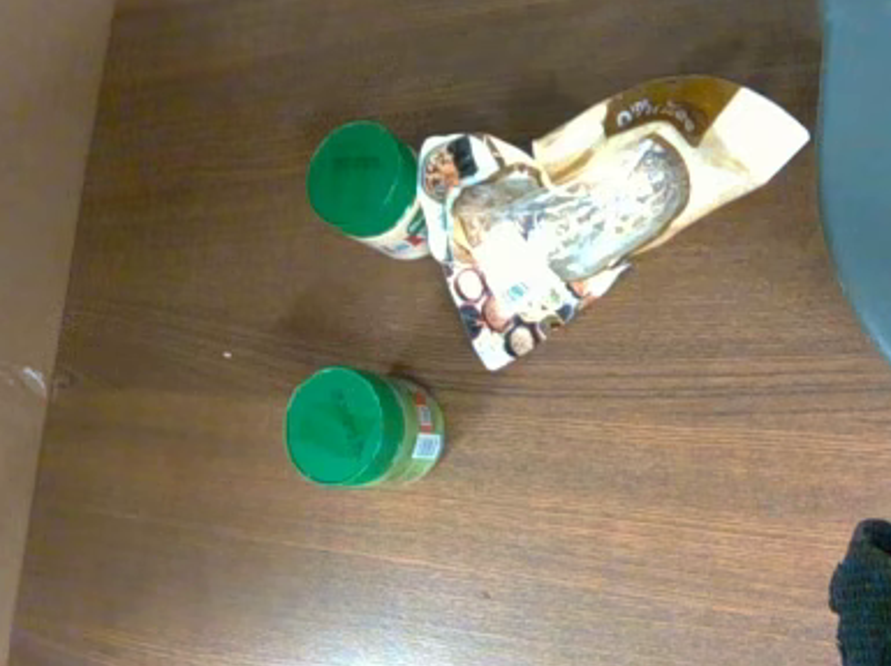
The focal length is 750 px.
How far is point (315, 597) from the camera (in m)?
0.498
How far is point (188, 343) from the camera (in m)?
0.587
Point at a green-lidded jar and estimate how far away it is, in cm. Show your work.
Location: (364, 419)
Edge pixels: (285, 427), (443, 427)
Apparent size = 443 − 285 = 158 px
True size ≈ 9.4 cm
Depth = focal length × true size ÷ apparent size = 750 × 9.4 ÷ 158 = 44.6 cm
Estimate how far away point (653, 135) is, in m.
0.410
